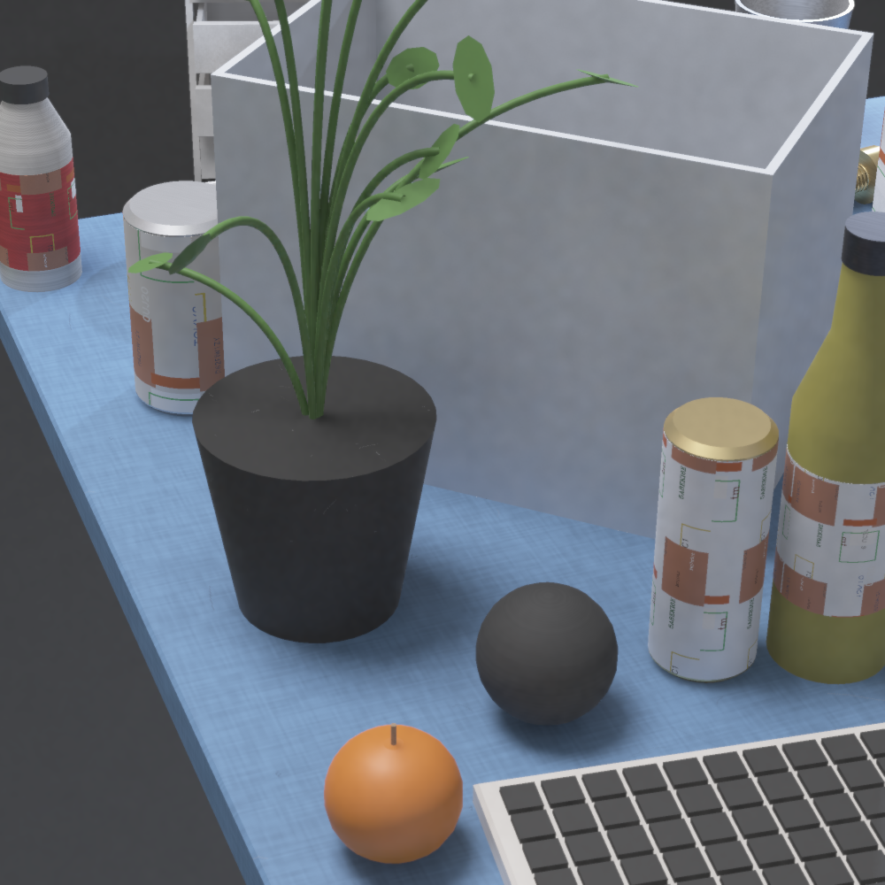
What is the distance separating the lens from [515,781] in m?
0.997

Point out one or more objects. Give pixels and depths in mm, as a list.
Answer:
- bottle (35,188): 1381 mm
- ball (546,653): 1012 mm

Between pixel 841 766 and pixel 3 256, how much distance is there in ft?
2.197

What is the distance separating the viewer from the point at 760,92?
49.28 inches

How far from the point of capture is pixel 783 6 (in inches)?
63.80

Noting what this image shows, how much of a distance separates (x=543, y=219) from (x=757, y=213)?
111 mm

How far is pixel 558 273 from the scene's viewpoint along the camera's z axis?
1130 mm

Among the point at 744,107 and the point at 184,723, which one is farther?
the point at 744,107

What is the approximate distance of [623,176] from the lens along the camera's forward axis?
108.9 centimetres

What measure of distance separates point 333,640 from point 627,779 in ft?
0.603

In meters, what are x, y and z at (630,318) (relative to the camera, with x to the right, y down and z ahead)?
(0.095, -0.063, 1.126)

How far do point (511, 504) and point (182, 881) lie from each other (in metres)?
1.153

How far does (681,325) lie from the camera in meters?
1.117

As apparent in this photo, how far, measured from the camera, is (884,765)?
1.004 meters

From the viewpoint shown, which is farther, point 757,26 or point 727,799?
point 757,26

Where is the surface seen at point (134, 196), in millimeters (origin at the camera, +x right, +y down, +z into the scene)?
(-173, -138, 1256)

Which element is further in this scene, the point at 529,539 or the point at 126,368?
the point at 126,368

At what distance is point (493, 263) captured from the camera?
45.00 inches
